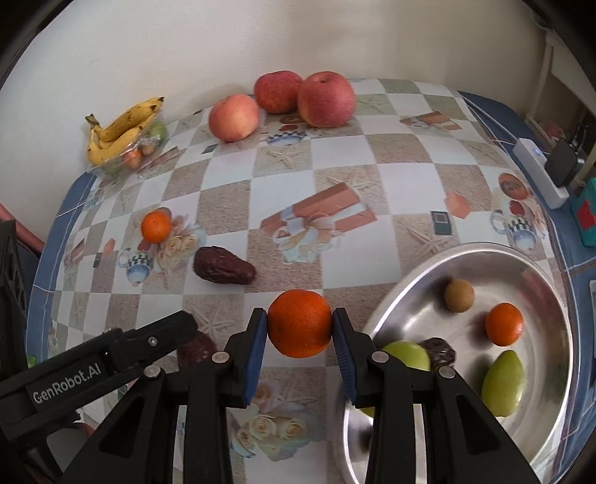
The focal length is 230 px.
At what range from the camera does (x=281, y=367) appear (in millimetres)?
160

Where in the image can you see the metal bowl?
(536,268)

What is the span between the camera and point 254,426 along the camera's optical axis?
5.54 inches

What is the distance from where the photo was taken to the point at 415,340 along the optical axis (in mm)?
148

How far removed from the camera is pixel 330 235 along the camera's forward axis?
19.6 cm

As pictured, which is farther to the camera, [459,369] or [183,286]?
[183,286]

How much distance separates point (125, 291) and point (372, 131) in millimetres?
364

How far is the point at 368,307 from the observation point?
168 millimetres

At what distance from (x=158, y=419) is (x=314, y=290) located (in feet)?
0.485

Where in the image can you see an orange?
(299, 323)

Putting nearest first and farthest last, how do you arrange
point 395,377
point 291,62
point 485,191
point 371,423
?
point 395,377, point 371,423, point 485,191, point 291,62

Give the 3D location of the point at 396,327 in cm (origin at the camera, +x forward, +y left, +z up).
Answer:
(14.6, -7.1, -5.1)

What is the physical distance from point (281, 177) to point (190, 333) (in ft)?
0.570

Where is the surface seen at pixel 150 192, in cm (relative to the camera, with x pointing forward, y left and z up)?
(27.7, 21.5, 9.3)

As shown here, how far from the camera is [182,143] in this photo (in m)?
0.326

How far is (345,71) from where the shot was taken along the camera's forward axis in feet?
1.011

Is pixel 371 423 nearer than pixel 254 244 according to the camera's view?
Yes

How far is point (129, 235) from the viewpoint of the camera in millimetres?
253

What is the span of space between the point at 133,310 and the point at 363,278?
24.2 centimetres
